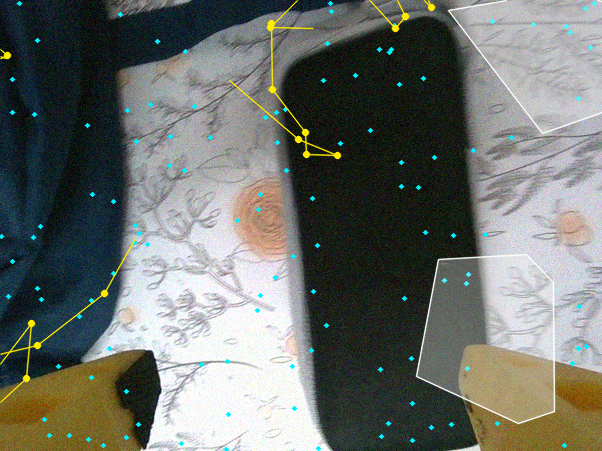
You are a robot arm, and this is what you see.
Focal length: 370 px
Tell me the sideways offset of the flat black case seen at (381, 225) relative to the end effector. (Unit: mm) Right: 32 millimetres
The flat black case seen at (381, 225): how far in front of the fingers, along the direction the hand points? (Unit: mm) 70 millimetres
